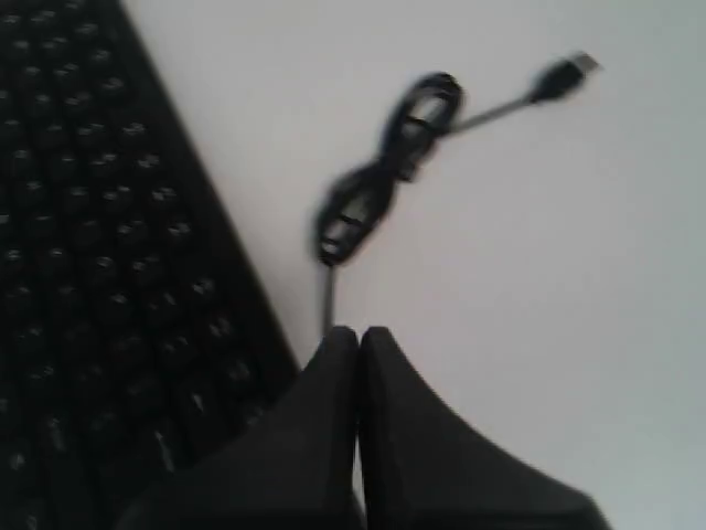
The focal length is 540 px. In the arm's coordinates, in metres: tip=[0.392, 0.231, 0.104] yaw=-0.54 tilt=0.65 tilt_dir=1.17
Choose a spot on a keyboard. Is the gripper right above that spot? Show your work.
Keyboard: at (146, 353)
Spot straight below the gripper: (379, 401)
Error right in the picture ~ -0.098 m
Error up in the picture ~ 0.018 m
Picture right, in the arm's axes = (cos(yaw), sin(yaw)) = (cos(-0.54), sin(-0.54)) = (0.858, -0.514)
Picture up, in the arm's axes = (-sin(yaw), cos(yaw)) = (0.514, 0.858)
Move = error right * picture right + error up * picture up = -0.098 * (0.858, -0.514) + 0.018 * (0.514, 0.858) = (-0.075, 0.066) m
Target = tip + move = (0.392, 0.231) + (-0.075, 0.066) = (0.317, 0.297) m
Length of the move = sqrt((-0.075)**2 + 0.066**2) = 0.100 m
Lined up (within 0.02 m)? 0.100 >= 0.02, so no
